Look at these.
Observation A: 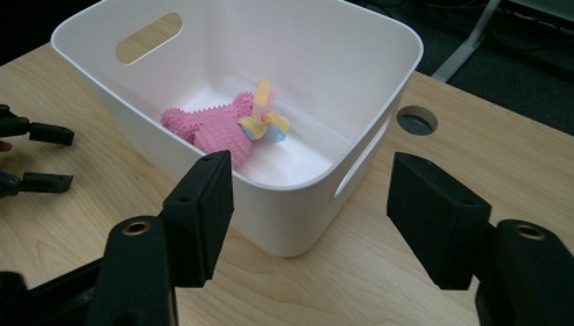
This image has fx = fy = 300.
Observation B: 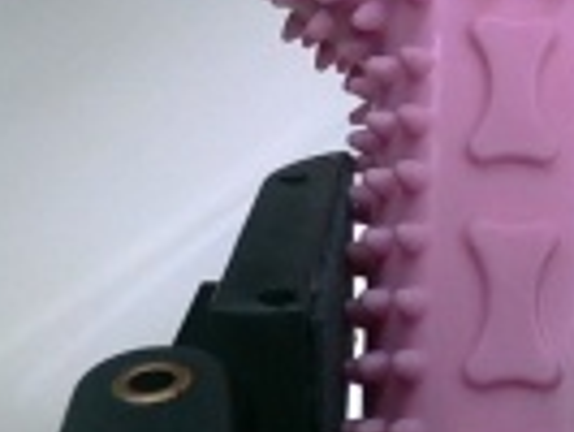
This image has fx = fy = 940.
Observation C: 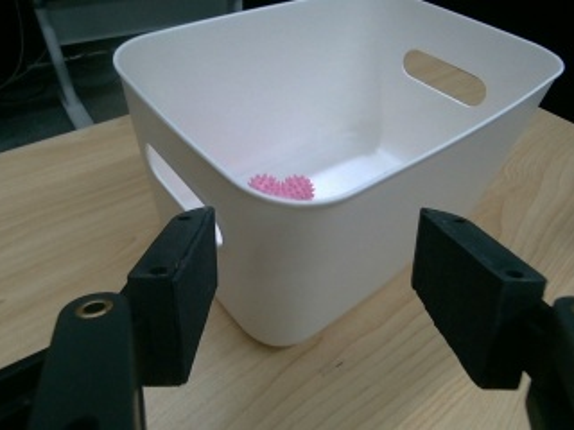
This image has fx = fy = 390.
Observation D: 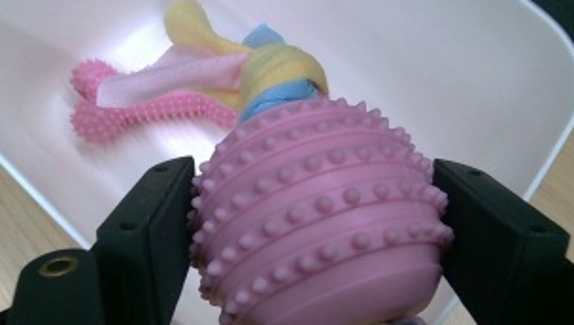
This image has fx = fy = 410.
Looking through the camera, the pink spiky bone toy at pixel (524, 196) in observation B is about 76 millimeters away.
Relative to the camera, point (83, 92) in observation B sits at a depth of 280 millimeters.
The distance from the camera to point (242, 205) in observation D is 77 millimeters.
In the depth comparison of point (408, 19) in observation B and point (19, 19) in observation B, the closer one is point (408, 19) in observation B.
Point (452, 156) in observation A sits 335 millimeters from the camera.
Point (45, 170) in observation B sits 287 millimeters from the camera.
